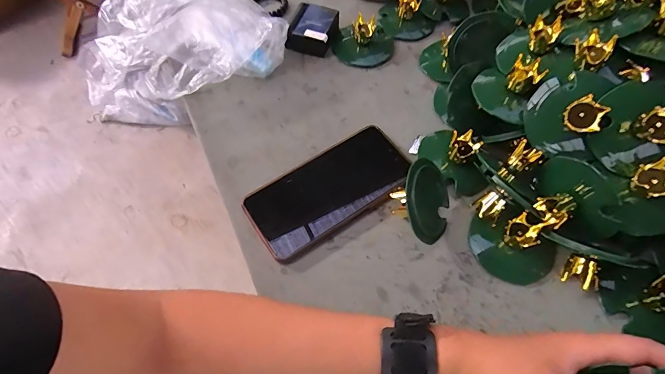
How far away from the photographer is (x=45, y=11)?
1.521 meters

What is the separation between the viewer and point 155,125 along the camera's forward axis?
4.174 feet

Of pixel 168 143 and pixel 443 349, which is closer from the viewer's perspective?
pixel 443 349

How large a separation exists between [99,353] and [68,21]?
186.5 centimetres

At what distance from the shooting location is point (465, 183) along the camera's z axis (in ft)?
1.213

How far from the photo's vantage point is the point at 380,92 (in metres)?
0.438

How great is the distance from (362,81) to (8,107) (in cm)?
150.4

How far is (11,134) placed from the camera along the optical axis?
4.238 feet

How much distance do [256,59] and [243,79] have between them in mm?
29

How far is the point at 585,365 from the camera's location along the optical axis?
22.5cm

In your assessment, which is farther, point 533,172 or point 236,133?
point 236,133

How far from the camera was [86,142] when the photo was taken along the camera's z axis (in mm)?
1277

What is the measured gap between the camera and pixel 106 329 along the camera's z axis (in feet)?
0.694

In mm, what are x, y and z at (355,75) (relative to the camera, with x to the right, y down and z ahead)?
(29, -137, 453)

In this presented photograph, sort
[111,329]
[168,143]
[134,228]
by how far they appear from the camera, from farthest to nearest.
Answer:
[168,143]
[134,228]
[111,329]

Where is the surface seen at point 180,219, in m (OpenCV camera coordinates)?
(-0.460, 0.097, 1.116)

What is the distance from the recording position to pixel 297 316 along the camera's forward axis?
0.262 meters

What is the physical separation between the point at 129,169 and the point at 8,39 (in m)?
0.859

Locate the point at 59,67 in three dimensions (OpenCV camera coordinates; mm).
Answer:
(-1085, -475, 1467)

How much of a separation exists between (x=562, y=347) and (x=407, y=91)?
0.303 meters

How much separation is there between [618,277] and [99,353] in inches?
16.80

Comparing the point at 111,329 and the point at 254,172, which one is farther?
the point at 254,172

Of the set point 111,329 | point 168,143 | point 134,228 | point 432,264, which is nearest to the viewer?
point 111,329
